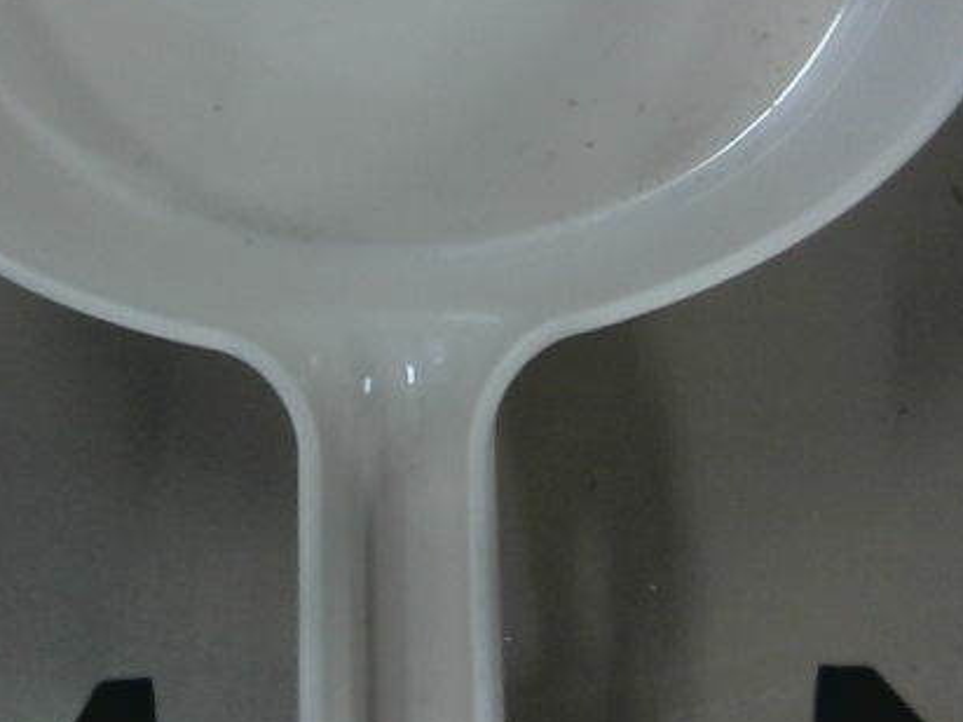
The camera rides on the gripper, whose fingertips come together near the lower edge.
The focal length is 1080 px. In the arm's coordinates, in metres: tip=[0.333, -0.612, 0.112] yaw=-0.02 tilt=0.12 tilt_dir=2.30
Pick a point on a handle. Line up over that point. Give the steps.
Handle: pixel (408, 638)
Spot straight below the gripper: (480, 626)
Offset right in the image ≈ -0.013 m
Offset up in the image ≈ -0.002 m
Image right, in the arm's axes = (cos(yaw), sin(yaw)) = (cos(-0.02), sin(-0.02)) = (1.000, -0.020)
Image up, in the arm's axes = (-sin(yaw), cos(yaw)) = (0.020, 1.000)
Move = offset right × image right + offset up × image up = -0.013 × (1.000, -0.020) + (-0.002) × (0.020, 1.000) = (-0.013, -0.002) m
Target = tip + move = (0.333, -0.612) + (-0.013, -0.002) = (0.320, -0.614) m
Length of the move = √((-0.013)² + (-0.002)²) = 0.013 m
Lined up before moving (within 0.02 m)? 0.013 < 0.02, so yes
